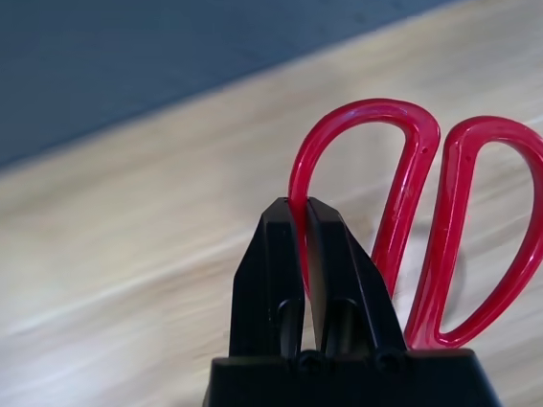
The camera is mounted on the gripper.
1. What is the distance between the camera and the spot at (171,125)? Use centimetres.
25.5 centimetres
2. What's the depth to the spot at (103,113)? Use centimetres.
24.0 centimetres
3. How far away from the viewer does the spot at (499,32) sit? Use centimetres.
23.5 centimetres
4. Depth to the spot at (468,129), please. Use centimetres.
13.0 centimetres
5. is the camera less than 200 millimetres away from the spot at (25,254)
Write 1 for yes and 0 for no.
0
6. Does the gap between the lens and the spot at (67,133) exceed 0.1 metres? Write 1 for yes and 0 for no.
1
